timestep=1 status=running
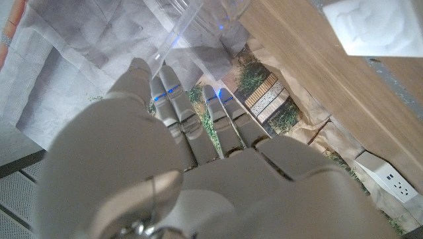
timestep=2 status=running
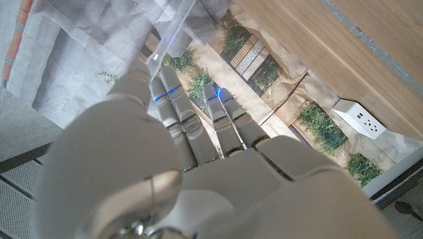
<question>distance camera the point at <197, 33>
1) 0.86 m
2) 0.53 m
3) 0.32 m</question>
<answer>2) 0.53 m</answer>
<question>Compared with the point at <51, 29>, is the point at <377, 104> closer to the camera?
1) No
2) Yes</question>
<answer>2) Yes</answer>
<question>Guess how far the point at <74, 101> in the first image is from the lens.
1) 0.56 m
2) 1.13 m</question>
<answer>1) 0.56 m</answer>
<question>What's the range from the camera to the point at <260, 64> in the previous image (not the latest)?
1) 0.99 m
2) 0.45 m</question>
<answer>2) 0.45 m</answer>
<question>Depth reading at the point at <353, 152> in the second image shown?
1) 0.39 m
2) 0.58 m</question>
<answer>2) 0.58 m</answer>
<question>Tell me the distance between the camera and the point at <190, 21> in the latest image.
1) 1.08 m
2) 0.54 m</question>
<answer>2) 0.54 m</answer>
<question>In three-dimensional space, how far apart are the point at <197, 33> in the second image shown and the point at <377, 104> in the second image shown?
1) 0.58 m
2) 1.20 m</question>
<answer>1) 0.58 m</answer>
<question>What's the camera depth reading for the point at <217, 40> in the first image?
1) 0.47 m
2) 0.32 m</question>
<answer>1) 0.47 m</answer>
